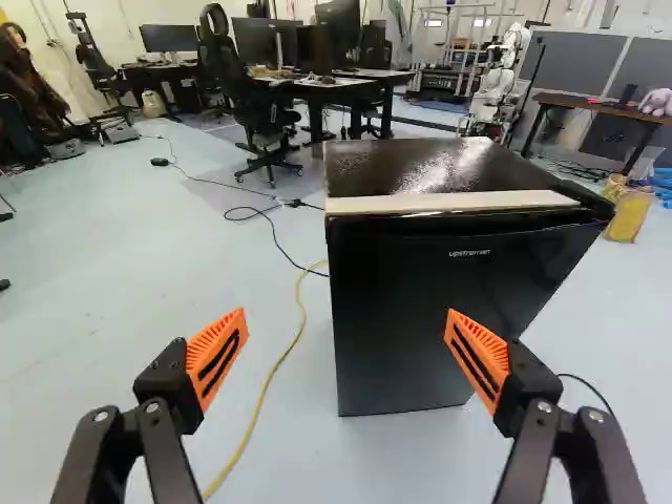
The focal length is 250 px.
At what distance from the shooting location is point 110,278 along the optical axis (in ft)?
4.597

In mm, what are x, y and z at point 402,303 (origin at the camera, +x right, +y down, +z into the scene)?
(112, 82, 494)

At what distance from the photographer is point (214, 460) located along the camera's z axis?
781 millimetres

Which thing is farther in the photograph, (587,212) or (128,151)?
(128,151)

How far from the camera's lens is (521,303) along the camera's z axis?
528mm

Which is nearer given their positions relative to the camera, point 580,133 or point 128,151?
point 580,133

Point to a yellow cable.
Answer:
(300, 305)

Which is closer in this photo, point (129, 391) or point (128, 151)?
point (129, 391)

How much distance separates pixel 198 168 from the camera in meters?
2.676

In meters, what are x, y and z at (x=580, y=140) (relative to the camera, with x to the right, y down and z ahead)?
(2.481, -1.294, 2.585)

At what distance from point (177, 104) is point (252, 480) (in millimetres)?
5921

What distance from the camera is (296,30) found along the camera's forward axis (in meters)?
2.263

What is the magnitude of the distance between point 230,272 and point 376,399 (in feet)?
3.512

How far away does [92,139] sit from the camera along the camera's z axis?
348.9cm

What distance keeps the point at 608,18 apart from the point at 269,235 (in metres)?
3.952

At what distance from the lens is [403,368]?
67.0cm

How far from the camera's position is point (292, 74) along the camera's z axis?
2219 millimetres

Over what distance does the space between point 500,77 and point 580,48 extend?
77.8 cm
